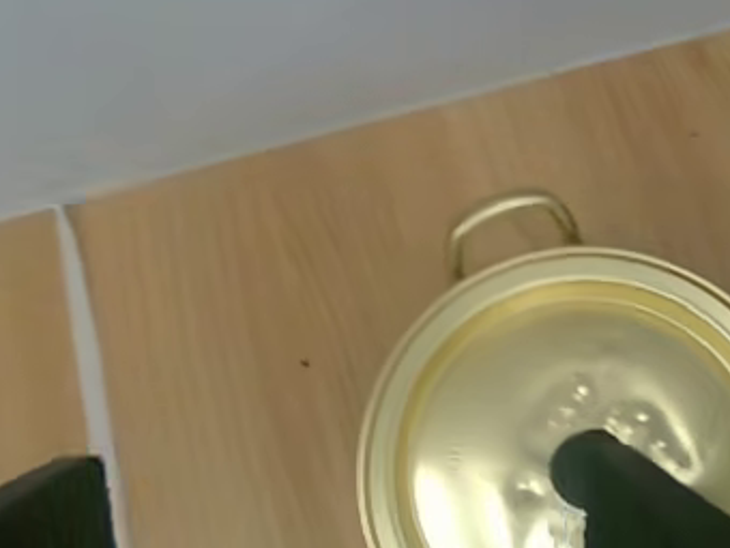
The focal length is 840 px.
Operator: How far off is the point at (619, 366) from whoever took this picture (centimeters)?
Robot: 31.1 cm
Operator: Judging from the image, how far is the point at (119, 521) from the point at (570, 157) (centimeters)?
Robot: 28.1 cm
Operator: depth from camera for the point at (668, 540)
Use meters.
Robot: 0.085 m
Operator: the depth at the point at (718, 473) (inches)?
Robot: 11.6 in
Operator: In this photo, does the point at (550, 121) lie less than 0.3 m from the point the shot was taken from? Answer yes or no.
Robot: no
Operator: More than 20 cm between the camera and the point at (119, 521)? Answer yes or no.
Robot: yes
